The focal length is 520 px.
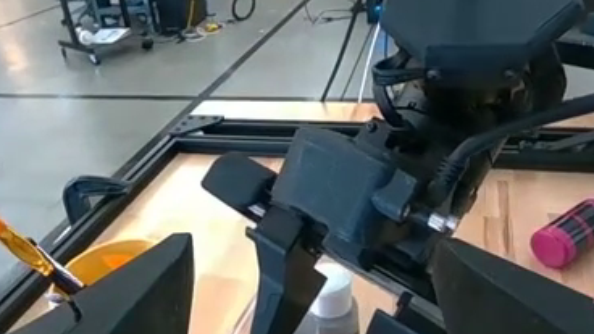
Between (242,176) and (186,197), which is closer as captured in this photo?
(242,176)

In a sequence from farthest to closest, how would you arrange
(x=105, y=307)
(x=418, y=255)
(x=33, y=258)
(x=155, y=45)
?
(x=155, y=45) > (x=33, y=258) > (x=418, y=255) > (x=105, y=307)

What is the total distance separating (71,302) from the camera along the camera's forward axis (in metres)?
0.073

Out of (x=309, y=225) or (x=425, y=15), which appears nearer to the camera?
(x=425, y=15)

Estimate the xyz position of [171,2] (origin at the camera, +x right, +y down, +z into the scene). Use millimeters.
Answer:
(-1077, -1414, 4423)

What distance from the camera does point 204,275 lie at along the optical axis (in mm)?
483

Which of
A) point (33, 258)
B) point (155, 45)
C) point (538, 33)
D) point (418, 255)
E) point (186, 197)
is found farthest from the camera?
point (155, 45)

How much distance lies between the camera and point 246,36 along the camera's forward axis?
14.089 feet

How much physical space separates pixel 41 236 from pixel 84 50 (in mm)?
2396

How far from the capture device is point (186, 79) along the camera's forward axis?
3.537 metres

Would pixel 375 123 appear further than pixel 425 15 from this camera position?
Yes

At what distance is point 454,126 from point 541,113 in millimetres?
37

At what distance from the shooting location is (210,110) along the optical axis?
32.57 inches

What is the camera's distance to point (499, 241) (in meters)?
0.491

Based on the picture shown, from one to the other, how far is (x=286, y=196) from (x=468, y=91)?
0.276 feet

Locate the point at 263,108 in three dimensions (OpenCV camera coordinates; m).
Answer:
(-0.052, -0.090, 0.808)

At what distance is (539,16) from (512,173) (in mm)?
450

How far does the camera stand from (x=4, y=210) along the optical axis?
90.80 inches

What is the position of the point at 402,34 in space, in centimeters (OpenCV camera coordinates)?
(3.7, -4.7, 18.6)

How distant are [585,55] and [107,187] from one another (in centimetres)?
68.6

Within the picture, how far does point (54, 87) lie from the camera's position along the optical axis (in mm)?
3669

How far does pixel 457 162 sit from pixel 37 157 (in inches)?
114.77

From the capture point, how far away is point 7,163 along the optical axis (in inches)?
106.76
